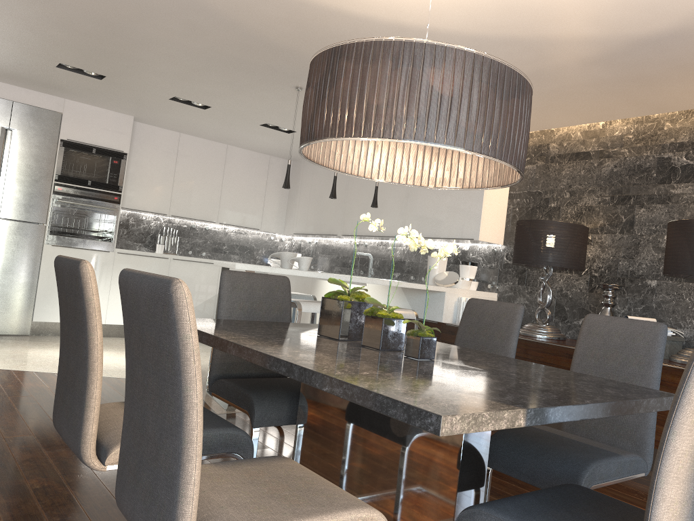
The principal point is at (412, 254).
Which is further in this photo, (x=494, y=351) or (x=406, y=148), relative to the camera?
(x=494, y=351)

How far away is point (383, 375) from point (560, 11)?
7.81 ft

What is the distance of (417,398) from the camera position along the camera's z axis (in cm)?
129

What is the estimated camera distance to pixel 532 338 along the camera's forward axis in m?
4.64

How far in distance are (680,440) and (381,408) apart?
60cm

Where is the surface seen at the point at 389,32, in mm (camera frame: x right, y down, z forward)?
(-140, -1350, 3636)

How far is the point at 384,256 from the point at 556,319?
2.52 metres

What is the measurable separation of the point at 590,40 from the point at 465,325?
179cm

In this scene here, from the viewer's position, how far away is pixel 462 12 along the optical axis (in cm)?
325

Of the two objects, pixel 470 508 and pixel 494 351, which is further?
pixel 494 351

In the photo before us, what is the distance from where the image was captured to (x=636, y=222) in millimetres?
4774

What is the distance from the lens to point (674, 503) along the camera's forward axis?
116 centimetres

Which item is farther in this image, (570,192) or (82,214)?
(82,214)

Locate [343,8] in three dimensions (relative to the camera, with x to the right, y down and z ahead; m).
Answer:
(-0.39, -1.39, 3.38)

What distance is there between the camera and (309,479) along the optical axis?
4.89 feet

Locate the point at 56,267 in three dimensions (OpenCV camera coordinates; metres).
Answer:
(-1.09, 0.04, 1.82)

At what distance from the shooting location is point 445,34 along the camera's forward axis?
141 inches

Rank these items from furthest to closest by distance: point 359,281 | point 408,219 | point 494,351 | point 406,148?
point 408,219 → point 359,281 → point 494,351 → point 406,148

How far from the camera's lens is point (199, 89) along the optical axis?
17.5ft

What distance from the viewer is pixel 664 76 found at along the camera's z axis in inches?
150

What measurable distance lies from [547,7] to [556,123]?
2.08 m

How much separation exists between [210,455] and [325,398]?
505 millimetres

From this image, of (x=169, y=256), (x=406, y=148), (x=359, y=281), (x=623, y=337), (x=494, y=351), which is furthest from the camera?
(x=169, y=256)
